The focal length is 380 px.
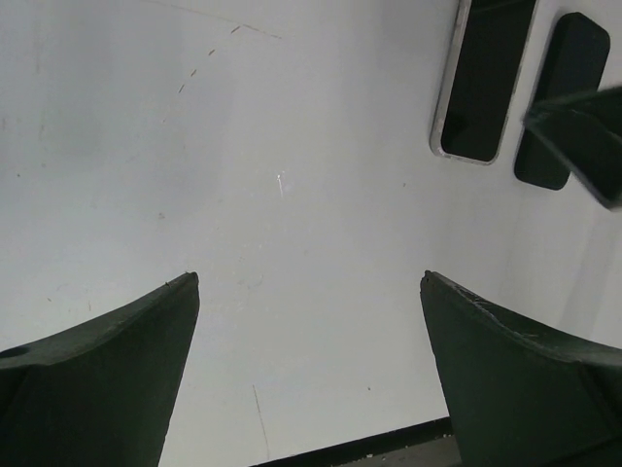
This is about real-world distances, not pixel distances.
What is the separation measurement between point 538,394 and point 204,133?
20.3cm

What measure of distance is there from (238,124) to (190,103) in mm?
30

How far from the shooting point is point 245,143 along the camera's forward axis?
0.762ft

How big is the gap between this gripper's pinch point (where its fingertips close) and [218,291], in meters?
0.12

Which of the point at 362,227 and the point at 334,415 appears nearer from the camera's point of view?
the point at 362,227

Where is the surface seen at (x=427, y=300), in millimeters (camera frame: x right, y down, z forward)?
(44, 26, 142)

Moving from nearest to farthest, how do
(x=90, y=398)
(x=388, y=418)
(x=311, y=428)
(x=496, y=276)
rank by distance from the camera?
(x=90, y=398) < (x=311, y=428) < (x=388, y=418) < (x=496, y=276)

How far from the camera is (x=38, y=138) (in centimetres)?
18.4

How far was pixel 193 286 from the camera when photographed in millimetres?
142

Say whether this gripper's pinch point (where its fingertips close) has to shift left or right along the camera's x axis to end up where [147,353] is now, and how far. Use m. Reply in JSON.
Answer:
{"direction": "left", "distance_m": 0.043}

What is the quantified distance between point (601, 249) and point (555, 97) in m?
0.23

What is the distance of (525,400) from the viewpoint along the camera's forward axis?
0.249ft

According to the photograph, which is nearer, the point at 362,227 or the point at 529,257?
the point at 362,227

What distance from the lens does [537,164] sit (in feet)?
1.17

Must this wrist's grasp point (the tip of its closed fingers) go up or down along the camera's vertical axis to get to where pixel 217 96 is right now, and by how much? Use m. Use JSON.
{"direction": "up", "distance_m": 0.095}

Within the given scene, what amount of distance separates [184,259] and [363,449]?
0.837 ft

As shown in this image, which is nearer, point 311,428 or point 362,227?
point 362,227

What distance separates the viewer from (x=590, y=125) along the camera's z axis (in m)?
0.20

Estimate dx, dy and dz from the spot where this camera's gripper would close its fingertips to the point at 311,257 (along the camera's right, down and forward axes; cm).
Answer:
(0.1, 0.2, 12.4)

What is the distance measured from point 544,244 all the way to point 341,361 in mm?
264

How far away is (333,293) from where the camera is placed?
11.40 inches

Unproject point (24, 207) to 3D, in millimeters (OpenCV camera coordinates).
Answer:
(-144, -11, 188)

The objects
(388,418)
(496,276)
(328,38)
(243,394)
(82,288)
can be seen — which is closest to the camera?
(82,288)

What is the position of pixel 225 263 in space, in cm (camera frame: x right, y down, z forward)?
(-5.6, 2.1, 24.4)

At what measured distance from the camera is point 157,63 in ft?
0.66

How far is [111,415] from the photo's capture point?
0.08 metres

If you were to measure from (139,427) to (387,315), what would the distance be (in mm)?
250
